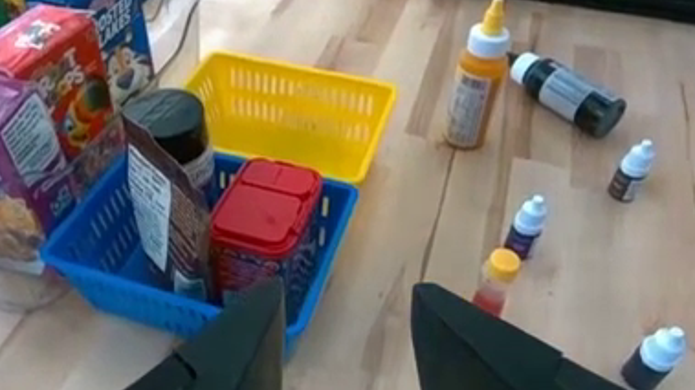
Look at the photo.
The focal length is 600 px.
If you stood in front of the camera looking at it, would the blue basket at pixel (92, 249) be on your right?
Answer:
Yes.
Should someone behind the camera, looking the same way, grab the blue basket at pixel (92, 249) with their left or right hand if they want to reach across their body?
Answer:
Right.
